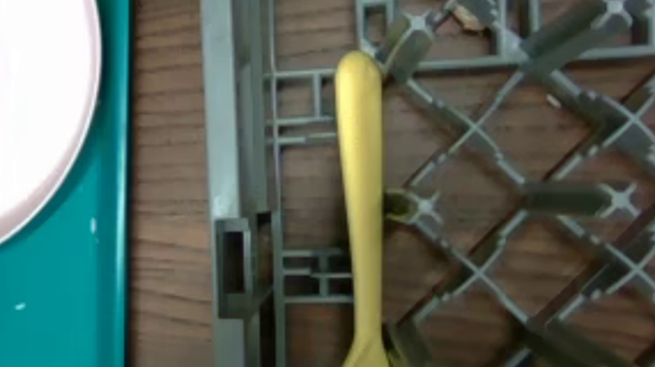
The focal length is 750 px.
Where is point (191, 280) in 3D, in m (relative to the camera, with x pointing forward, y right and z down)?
(0.315, -0.058, 0.042)

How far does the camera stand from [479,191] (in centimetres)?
31.3

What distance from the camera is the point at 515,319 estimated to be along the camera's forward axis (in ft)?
1.031

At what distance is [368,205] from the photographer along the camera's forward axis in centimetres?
27.0

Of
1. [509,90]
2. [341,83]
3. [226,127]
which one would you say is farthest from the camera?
[509,90]

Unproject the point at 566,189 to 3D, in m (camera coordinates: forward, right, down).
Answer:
(0.258, 0.074, 0.002)

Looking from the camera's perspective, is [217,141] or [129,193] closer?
[217,141]

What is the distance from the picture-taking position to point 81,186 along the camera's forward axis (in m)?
0.314

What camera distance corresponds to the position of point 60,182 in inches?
11.76

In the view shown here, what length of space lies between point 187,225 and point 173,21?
0.088 meters

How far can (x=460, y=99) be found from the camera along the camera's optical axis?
0.309 m

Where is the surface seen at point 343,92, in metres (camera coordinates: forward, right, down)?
(0.265, 0.004, -0.031)

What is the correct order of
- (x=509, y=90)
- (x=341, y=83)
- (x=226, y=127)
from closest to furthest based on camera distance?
(x=226, y=127)
(x=341, y=83)
(x=509, y=90)

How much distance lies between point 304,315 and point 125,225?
84 mm

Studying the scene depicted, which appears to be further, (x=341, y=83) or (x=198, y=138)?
(x=198, y=138)

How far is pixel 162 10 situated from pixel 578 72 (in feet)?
0.544

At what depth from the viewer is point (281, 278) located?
0.299 m

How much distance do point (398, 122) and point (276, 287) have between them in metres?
0.082

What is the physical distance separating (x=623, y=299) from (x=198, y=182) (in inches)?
6.77

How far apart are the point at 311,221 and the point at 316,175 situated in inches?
0.74

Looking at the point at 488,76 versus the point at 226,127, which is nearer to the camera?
the point at 226,127

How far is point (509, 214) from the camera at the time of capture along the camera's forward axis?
312 millimetres

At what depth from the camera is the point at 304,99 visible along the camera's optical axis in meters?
0.306
